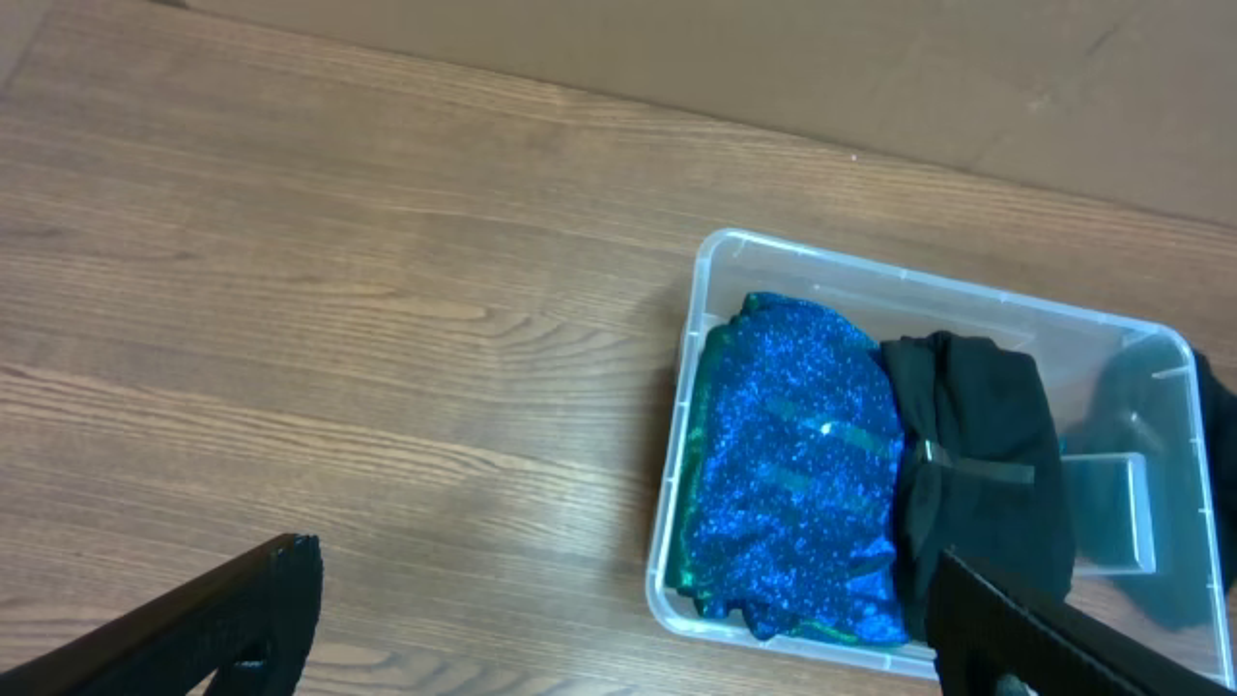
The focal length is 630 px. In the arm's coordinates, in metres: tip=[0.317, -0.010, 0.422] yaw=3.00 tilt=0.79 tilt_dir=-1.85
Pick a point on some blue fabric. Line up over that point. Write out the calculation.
Blue fabric: pixel (793, 453)
Going straight down, the gripper lands at: (540, 561)
Error right in the image ≈ 0.161 m
Error up in the image ≈ 0.071 m
Image right, in the arm's axes = (cos(yaw), sin(yaw)) = (cos(3.00), sin(3.00)) = (-0.990, 0.141)
Image up, in the arm's axes = (-sin(yaw), cos(yaw)) = (-0.141, -0.990)
Move = error right × image right + error up × image up = 0.161 × (-0.990, 0.141) + 0.071 × (-0.141, -0.990) = (-0.169, -0.048) m
New position = tip + move = (0.317, -0.010) + (-0.169, -0.048) = (0.148, -0.058) m
Length of the move = √((-0.169)² + (-0.048)²) = 0.176 m
Lined up already (within 0.02 m)? 0.176 ≥ 0.02, so no
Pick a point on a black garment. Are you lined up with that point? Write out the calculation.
Black garment: pixel (980, 509)
Going straight down, the gripper lands at: (540, 561)
Error right in the image ≈ 0.289 m
Error up in the image ≈ 0.037 m
Image right, in the arm's axes = (cos(yaw), sin(yaw)) = (cos(3.00), sin(3.00)) = (-0.990, 0.141)
Image up, in the arm's axes = (-sin(yaw), cos(yaw)) = (-0.141, -0.990)
Move = error right × image right + error up × image up = 0.289 × (-0.990, 0.141) + 0.037 × (-0.141, -0.990) = (-0.291, 0.004) m
New position = tip + move = (0.317, -0.010) + (-0.291, 0.004) = (0.026, -0.006) m
Length of the move = √((-0.291)² + 0.004²) = 0.291 m
Lined up (within 0.02 m)? 0.291 ≥ 0.02, so no
